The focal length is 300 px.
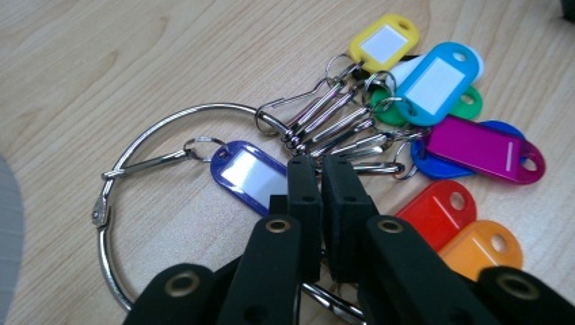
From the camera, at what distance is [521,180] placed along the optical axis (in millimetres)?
108

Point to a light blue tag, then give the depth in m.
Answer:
[434, 81], 0.122 m

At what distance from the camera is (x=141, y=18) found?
16.4 cm

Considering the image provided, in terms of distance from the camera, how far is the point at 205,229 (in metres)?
0.112

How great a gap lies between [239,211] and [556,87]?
150mm

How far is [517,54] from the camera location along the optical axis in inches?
5.50

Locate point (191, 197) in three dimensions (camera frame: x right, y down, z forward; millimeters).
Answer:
(-38, 14, 118)

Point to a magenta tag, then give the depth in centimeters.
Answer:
(483, 148), 11.2 centimeters

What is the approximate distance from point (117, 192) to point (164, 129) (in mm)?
33

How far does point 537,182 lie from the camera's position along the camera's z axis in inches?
4.46

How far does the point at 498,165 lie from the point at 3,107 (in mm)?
221

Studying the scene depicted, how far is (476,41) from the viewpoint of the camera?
14.5cm

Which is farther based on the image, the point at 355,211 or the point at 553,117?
the point at 553,117

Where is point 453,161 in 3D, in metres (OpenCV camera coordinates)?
(0.063, 0.000, 0.111)

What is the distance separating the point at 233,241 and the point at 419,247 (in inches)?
2.69

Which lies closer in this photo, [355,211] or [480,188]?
[355,211]

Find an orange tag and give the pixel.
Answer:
(480, 248)

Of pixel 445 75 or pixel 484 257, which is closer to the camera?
pixel 484 257

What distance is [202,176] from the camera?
12.1 centimetres

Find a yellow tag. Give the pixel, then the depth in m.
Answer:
(384,42), 0.136 m

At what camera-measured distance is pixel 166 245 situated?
11.0 cm

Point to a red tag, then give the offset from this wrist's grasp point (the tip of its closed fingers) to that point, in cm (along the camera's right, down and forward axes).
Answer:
(437,215), offset (4.3, 1.1, -1.0)

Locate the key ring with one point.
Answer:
(136, 145)
